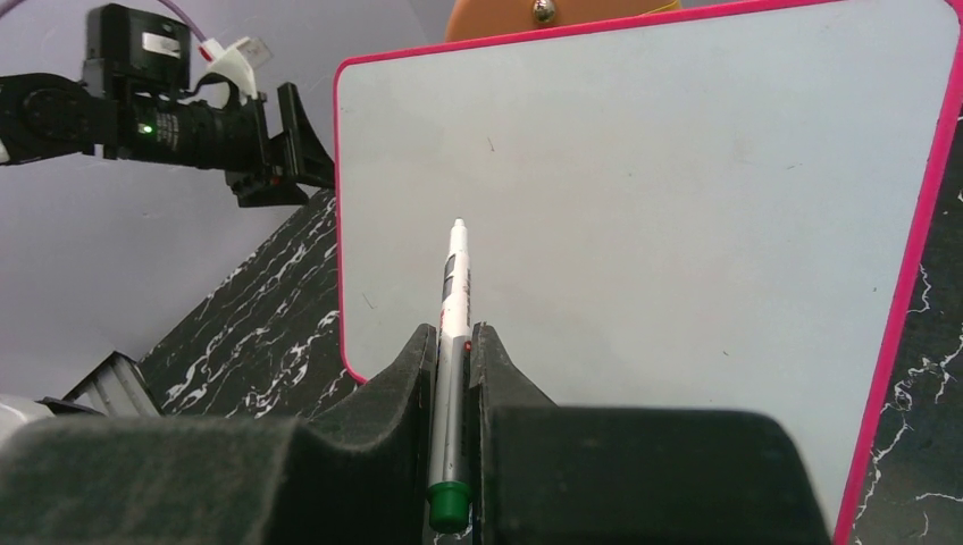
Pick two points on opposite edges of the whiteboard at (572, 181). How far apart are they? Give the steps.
Physical span ≈ 41.2 cm
Edges: (336, 121), (914, 269)
Span in pixels = √((914 − 336)² + (269 − 121)²) = 597 px
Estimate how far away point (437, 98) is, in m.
0.361
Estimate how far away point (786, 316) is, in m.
0.241
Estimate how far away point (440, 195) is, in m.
0.375
